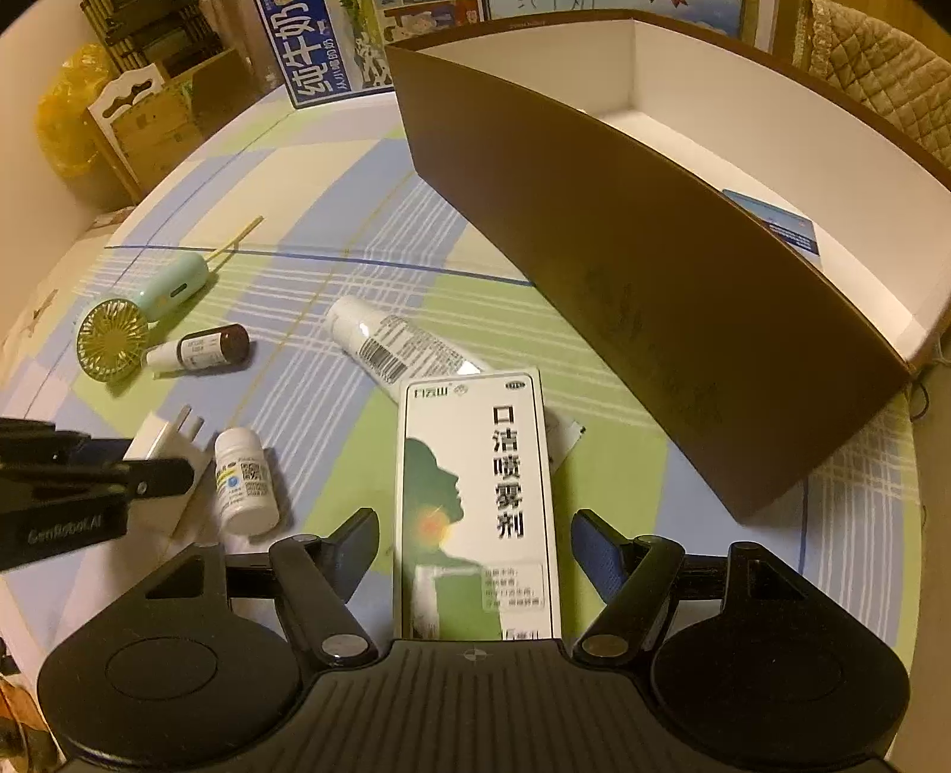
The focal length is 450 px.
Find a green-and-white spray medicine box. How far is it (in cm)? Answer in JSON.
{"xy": [476, 567], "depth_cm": 12.7}
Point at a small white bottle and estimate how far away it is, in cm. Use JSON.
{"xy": [242, 476], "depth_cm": 17.6}
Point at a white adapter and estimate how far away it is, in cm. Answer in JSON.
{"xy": [160, 439], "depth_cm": 17.8}
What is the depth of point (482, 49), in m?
0.256
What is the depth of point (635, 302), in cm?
16.3
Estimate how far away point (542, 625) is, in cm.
11.4
